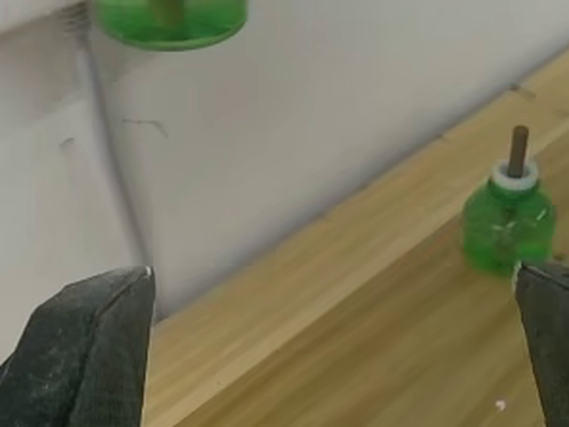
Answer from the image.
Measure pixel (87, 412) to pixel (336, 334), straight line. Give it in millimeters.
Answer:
303 mm
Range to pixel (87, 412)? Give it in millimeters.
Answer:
67 mm
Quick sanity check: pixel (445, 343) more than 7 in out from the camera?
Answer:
yes
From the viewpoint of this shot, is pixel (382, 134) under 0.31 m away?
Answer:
no
